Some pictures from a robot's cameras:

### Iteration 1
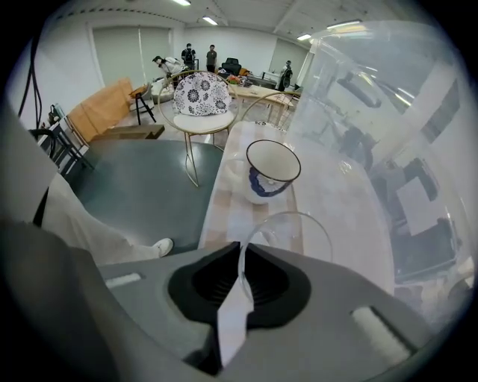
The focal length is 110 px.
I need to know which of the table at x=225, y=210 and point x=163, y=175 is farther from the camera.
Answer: point x=163, y=175

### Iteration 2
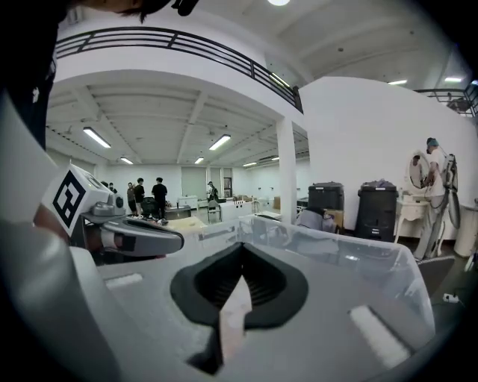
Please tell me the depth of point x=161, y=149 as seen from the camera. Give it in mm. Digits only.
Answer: 3416
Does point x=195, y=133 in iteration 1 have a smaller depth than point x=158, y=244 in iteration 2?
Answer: no
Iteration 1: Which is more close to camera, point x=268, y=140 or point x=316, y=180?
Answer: point x=268, y=140
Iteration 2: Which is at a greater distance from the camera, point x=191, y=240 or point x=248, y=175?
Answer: point x=248, y=175
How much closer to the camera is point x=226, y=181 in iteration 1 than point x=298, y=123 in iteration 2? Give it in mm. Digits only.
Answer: 1971
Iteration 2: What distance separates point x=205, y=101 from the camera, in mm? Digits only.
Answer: 1454
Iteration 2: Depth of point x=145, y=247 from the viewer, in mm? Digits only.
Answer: 99
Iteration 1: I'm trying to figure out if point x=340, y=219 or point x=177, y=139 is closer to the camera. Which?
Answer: point x=340, y=219
